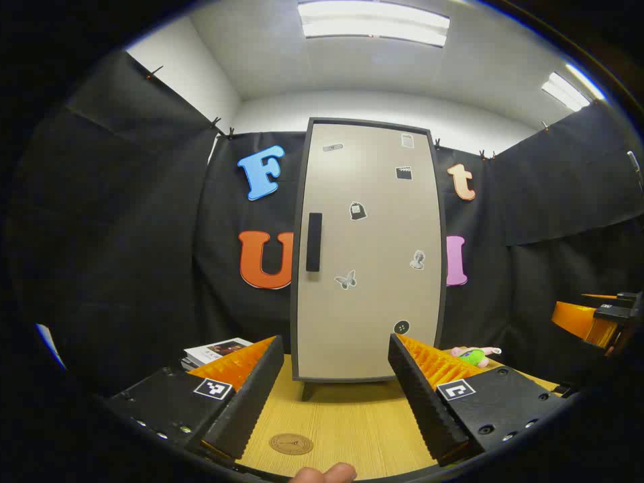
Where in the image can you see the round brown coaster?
[292, 443]

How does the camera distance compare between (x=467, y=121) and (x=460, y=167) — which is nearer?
(x=460, y=167)

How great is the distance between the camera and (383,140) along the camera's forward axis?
1.730ft

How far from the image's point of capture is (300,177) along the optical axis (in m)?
0.508

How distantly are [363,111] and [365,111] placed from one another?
2.6 cm

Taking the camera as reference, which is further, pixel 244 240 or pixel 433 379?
pixel 244 240

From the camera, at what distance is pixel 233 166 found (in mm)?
1047

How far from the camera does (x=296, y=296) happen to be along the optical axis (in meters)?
0.470

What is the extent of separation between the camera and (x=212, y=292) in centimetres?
92.0

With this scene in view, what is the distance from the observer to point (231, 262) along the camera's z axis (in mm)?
944

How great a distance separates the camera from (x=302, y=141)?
3.552ft

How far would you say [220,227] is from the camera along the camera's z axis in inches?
38.07

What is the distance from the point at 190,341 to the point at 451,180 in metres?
1.676

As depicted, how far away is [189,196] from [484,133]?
2355 millimetres

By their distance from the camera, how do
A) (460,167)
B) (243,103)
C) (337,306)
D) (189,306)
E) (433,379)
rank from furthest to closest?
(243,103), (460,167), (189,306), (337,306), (433,379)

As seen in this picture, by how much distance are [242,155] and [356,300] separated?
1.057m

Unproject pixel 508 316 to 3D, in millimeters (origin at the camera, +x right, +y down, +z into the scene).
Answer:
(985, 467, 752)

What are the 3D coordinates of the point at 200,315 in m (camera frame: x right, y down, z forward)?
(-0.622, 0.418, 0.904)
